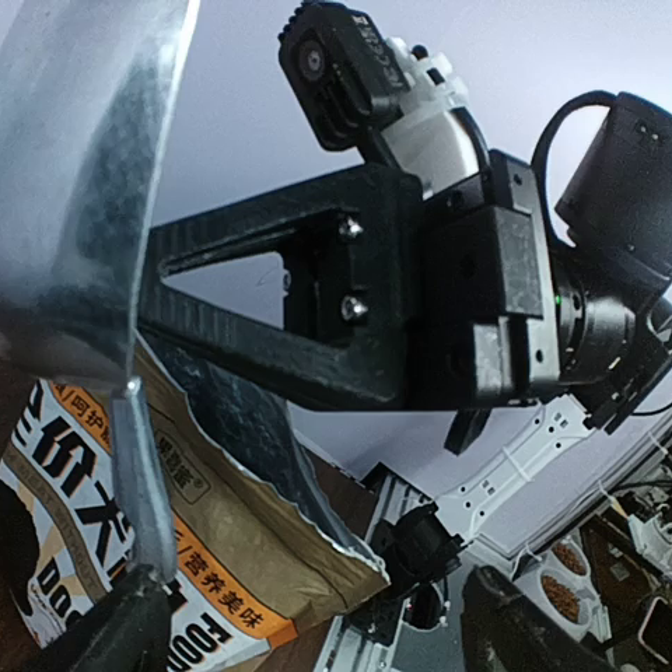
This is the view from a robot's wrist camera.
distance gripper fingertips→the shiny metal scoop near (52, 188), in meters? Approximately 0.091m.
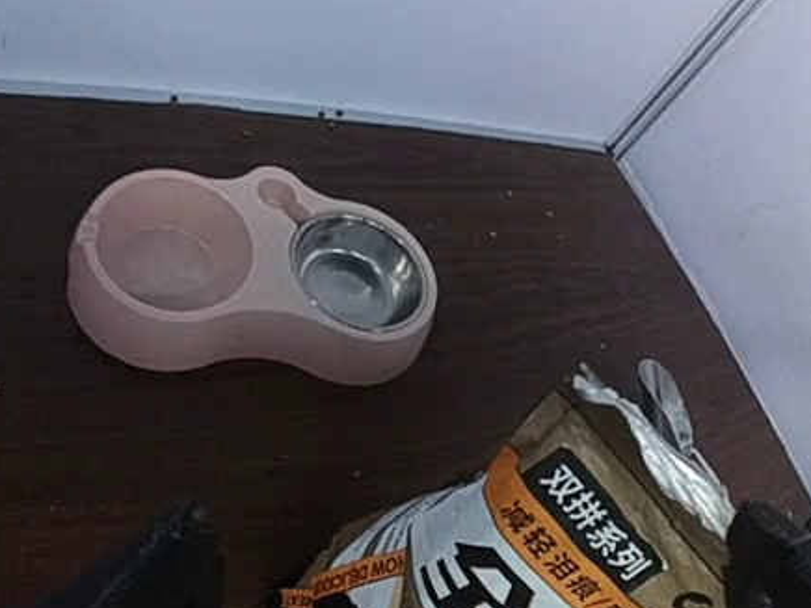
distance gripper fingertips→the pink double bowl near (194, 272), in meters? Approximately 0.434m.
